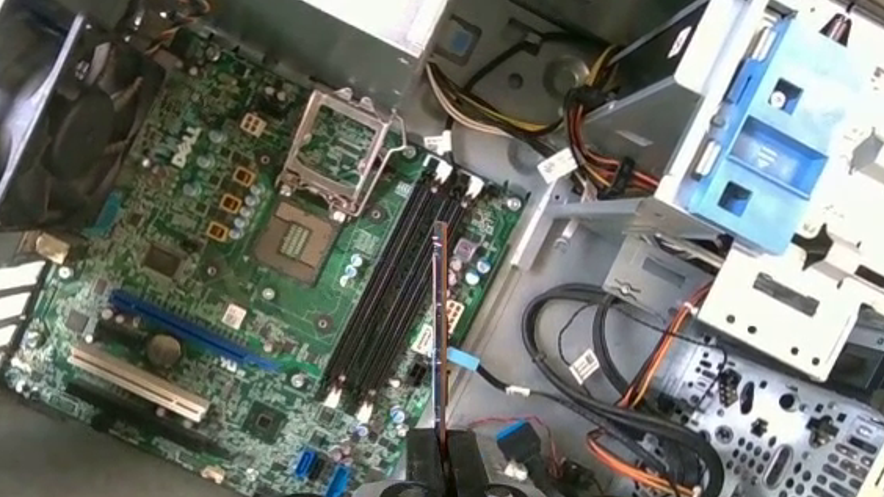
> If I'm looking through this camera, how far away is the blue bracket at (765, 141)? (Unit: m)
The blue bracket at (765, 141) sits about 0.238 m away.
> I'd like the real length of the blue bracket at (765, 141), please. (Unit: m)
My estimate is 0.081 m.
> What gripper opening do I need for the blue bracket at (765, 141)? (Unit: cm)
Something like 4.2 cm.
